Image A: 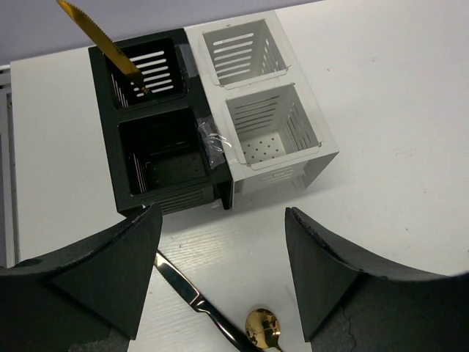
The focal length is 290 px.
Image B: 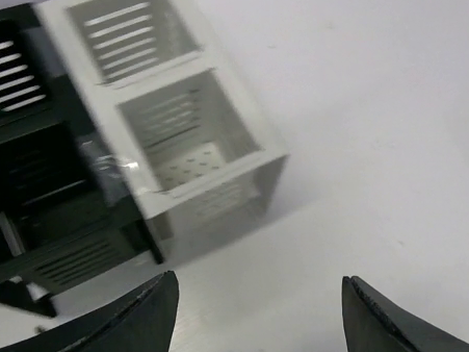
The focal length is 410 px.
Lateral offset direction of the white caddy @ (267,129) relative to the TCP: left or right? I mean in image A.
right
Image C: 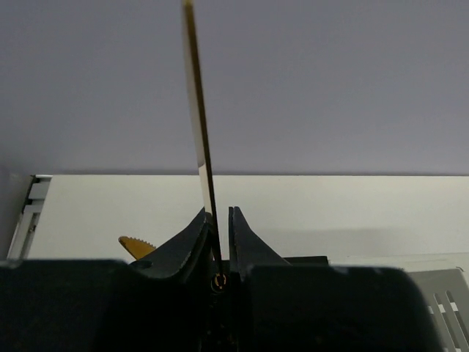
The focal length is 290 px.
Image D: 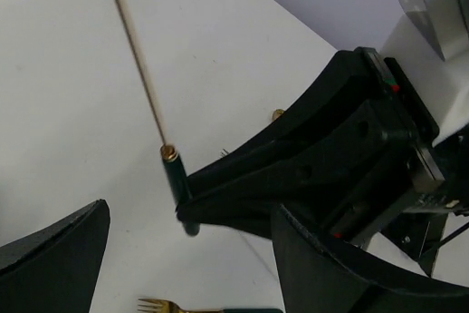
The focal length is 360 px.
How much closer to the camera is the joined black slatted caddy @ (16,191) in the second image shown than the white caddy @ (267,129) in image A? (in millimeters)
73 mm
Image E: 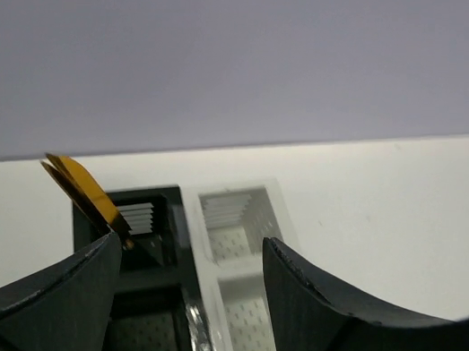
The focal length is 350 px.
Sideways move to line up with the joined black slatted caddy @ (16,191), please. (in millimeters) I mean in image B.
left by 194 mm
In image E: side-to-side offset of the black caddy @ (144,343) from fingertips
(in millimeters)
left by 61 mm
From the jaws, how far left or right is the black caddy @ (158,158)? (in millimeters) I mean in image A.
left by 95 mm
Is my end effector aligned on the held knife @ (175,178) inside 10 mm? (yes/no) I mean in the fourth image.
no
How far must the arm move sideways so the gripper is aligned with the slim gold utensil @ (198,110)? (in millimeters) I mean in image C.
left by 29 mm
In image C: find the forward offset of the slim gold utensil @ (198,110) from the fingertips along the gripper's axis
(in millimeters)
139 mm
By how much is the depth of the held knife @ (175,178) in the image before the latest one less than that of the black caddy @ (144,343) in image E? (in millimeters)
196 mm
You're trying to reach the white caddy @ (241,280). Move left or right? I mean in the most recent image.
right
